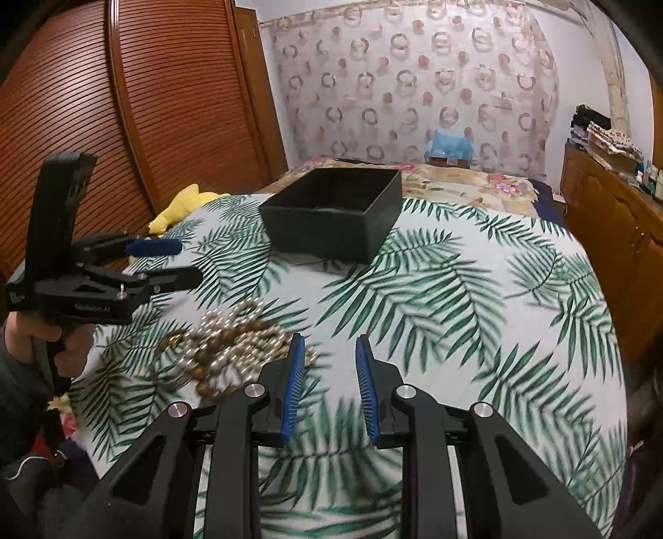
Prompt: Does pixel 476,398 appear closer to the camera than pixel 214,190 in this picture?
(A) Yes
(B) No
Response: A

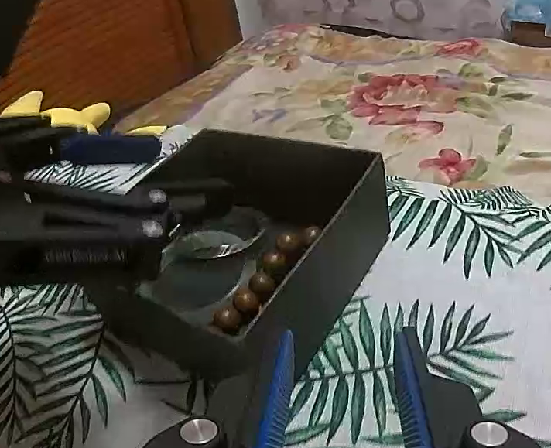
Prompt: Does pixel 359,117 appear closer to the camera than pixel 387,377 in this picture?
(A) Yes
(B) No
Response: B

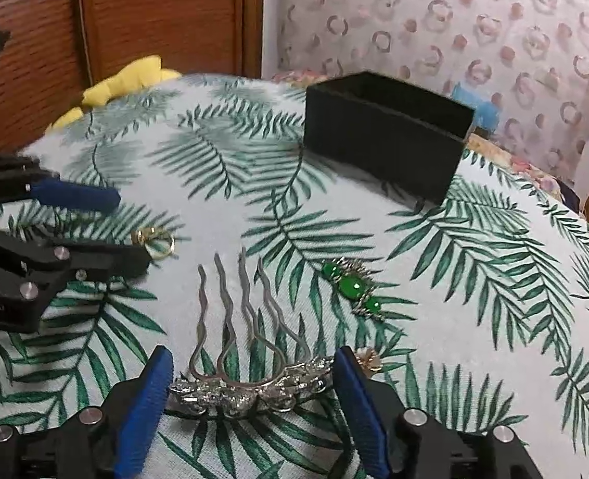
Prompt: Does pixel 410,372 appear closer to the camera than pixel 151,360 in this picture?
(A) No
(B) Yes
Response: A

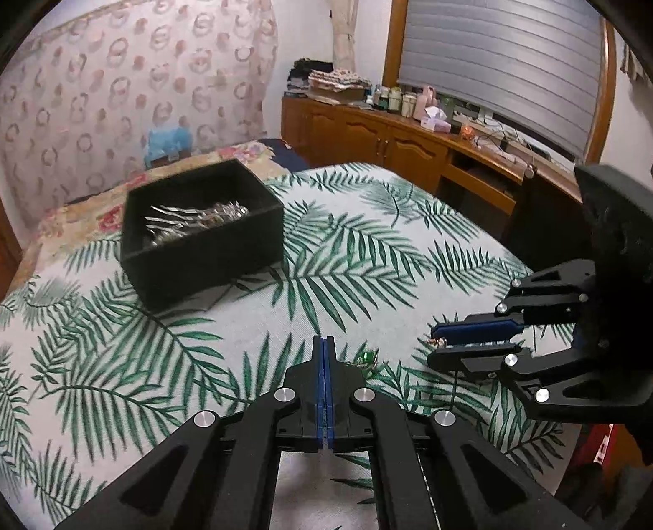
Prompt: Does pixel 437,116 appear closer to the camera than pixel 334,220 in this picture?
(A) Yes
(B) No
Response: B

